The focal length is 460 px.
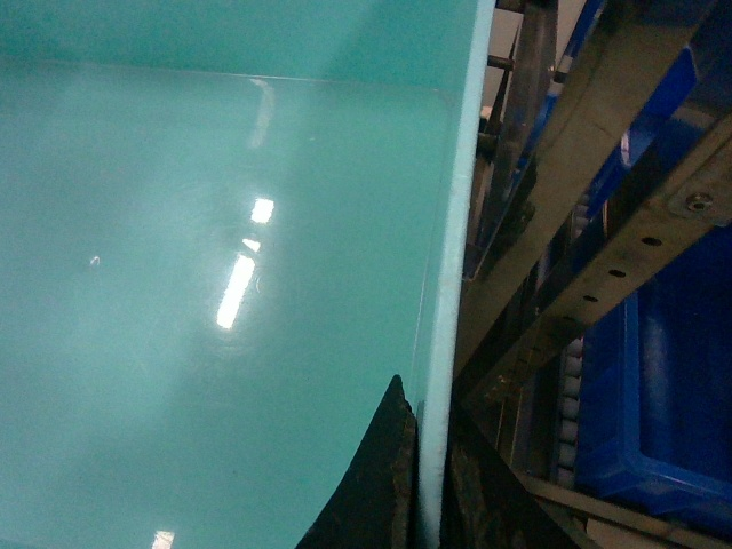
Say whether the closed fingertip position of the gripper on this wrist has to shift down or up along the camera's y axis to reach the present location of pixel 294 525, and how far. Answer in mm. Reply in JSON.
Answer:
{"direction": "down", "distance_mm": 60}

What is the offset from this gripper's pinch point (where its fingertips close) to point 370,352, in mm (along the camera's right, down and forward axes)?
(-11, 4, 75)

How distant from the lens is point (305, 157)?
20.7 centimetres

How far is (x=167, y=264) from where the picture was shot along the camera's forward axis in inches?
7.69

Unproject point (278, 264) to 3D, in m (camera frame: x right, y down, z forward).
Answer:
(-0.040, -0.008, 0.191)

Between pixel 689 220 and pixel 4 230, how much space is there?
13.67 inches

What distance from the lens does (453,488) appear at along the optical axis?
7.1 centimetres

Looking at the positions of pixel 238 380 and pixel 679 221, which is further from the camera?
pixel 679 221

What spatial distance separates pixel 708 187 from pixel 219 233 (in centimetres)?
23.8

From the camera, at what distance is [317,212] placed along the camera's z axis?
7.80 inches

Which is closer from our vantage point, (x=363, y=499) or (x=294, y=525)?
(x=363, y=499)

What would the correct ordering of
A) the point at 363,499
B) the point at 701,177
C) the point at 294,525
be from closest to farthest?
the point at 363,499 < the point at 294,525 < the point at 701,177

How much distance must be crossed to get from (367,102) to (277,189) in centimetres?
5.9

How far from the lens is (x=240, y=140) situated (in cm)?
21.3

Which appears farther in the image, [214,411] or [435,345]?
[214,411]

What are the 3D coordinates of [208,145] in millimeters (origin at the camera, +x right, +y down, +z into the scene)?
(-78, -64, 214)

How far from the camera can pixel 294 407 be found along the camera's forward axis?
0.558 feet

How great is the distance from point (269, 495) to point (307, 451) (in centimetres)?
1.9

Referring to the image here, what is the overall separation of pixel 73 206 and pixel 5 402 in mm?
88

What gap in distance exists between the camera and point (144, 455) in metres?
0.17

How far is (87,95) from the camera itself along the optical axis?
23.0 centimetres

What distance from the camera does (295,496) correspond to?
6.25 inches

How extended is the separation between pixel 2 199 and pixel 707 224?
0.36 metres

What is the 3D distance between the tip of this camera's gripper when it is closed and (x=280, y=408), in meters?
0.09

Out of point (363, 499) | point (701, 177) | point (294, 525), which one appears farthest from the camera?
point (701, 177)

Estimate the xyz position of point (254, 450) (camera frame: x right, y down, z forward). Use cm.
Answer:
(-4.4, 6.1, 16.6)

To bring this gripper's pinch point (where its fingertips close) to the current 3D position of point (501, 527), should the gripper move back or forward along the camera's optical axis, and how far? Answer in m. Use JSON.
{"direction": "back", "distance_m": 0.039}
